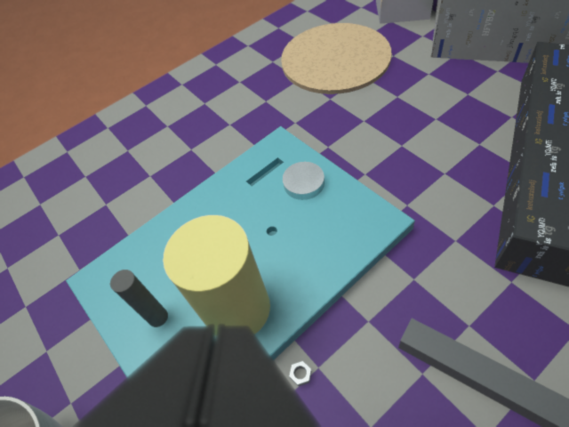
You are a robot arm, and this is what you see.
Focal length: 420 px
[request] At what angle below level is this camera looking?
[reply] ~54°
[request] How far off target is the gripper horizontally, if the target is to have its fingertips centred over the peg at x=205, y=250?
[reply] ~72 millimetres
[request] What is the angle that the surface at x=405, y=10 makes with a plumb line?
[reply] ~0°
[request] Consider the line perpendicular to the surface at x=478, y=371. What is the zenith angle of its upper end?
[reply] ~0°
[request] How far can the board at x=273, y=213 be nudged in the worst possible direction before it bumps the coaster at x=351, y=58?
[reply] ~51 millimetres
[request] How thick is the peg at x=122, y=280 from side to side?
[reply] ~11 millimetres
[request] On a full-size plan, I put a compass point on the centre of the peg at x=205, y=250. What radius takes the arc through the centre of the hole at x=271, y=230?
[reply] ~51 millimetres
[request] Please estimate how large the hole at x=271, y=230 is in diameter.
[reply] ~7 millimetres
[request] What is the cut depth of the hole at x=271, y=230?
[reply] ~6 millimetres
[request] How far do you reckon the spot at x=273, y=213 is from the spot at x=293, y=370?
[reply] ~93 millimetres
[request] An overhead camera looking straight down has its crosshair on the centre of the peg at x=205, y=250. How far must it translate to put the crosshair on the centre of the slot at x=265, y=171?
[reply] ~95 millimetres
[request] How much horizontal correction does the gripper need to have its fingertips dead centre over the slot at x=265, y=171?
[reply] ~161 millimetres
